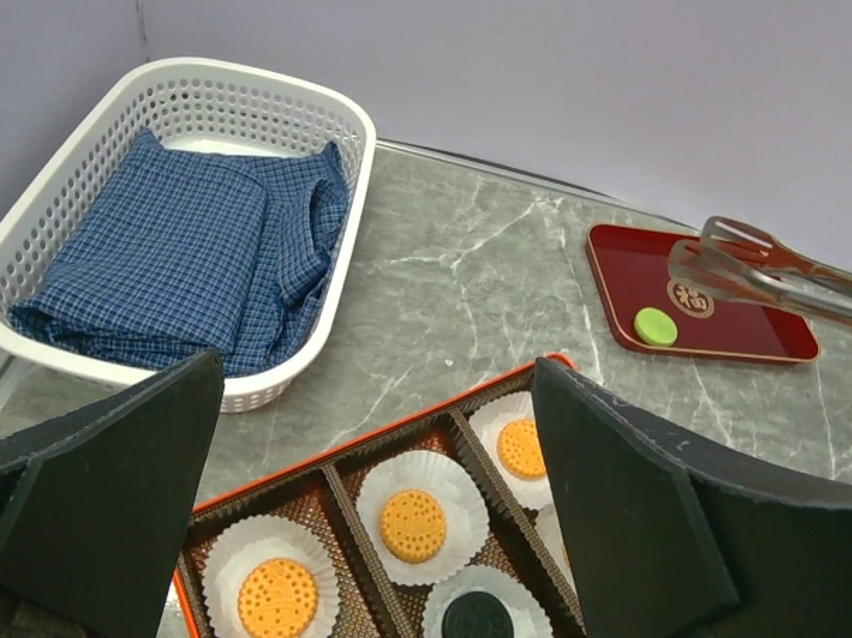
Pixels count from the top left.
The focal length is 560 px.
**Assuming x increases rightward, does the orange cookie near (279, 594) have a smaller x-coordinate than the image's centre pixel?
A: no B: yes**
B: yes

**Which is horizontally closer to the left edge of the image, the orange cookie near (279, 594) or the black cookie near (476, 613)?
A: the black cookie B: the orange cookie**
B: the orange cookie

